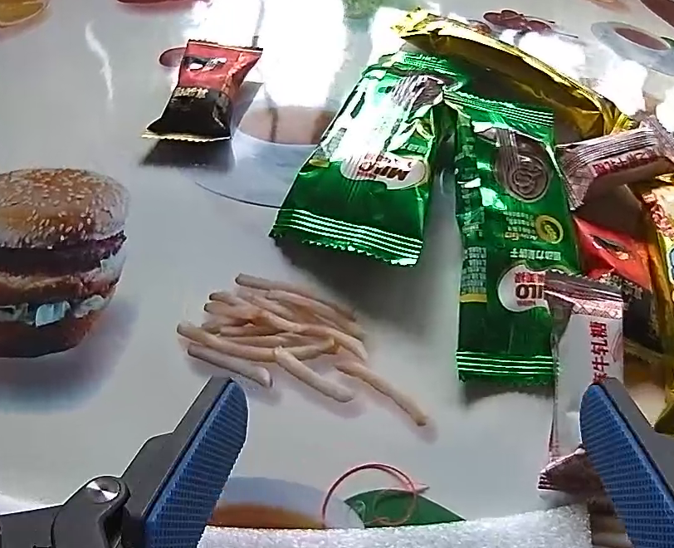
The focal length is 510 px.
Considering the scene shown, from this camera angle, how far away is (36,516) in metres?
0.071

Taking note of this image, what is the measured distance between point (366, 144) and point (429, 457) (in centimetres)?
11.3

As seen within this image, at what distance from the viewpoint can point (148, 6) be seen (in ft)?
0.854

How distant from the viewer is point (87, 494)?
2.91 inches

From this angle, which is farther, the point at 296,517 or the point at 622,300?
the point at 622,300

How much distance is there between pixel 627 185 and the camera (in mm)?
203

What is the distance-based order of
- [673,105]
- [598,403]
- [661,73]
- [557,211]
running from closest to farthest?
[598,403] → [557,211] → [673,105] → [661,73]

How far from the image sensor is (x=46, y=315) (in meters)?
0.157

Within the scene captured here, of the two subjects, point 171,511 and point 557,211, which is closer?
point 171,511

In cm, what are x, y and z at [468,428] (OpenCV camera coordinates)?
(4.0, 4.9, 15.1)

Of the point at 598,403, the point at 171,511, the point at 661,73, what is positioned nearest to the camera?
the point at 171,511

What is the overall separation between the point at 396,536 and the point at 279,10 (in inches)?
10.47

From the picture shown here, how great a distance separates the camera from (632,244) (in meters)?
0.189

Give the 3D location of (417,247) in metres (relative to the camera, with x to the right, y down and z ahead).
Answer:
(0.027, -0.009, 0.169)

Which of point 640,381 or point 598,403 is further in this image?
point 640,381

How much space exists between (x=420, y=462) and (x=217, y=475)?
6.8cm

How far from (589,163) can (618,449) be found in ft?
0.482

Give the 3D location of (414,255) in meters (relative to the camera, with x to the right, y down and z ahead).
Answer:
(0.026, -0.006, 0.167)

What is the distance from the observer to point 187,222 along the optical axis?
0.597 ft

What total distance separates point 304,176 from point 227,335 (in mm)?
64

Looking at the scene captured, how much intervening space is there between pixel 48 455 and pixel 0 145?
144 millimetres

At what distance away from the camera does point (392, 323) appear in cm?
16.9

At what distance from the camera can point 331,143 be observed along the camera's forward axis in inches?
7.47
